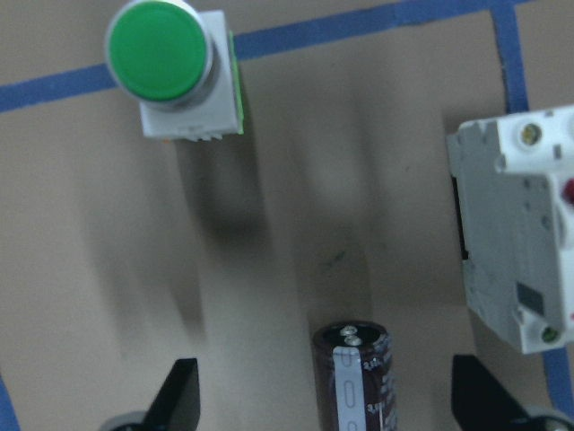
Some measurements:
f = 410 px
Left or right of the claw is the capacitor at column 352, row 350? Confirmed: right.
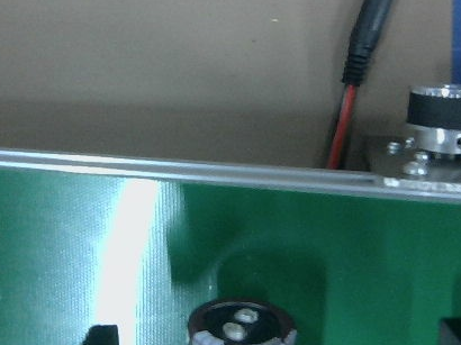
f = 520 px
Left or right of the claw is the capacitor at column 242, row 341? Confirmed: left.
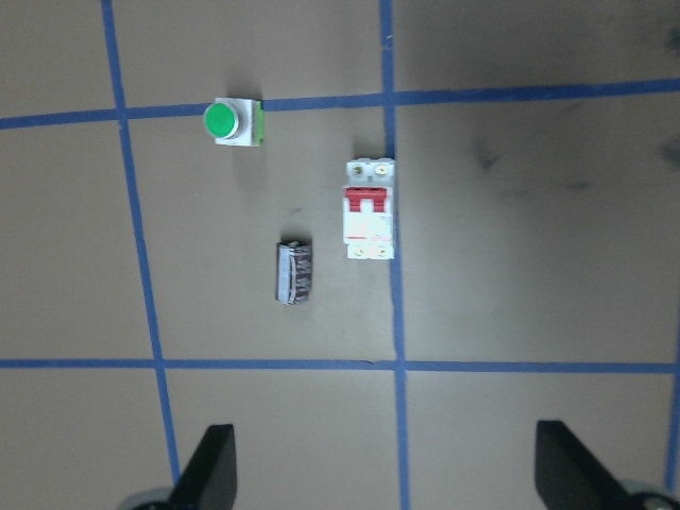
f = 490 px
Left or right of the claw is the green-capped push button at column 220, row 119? Confirmed: left.
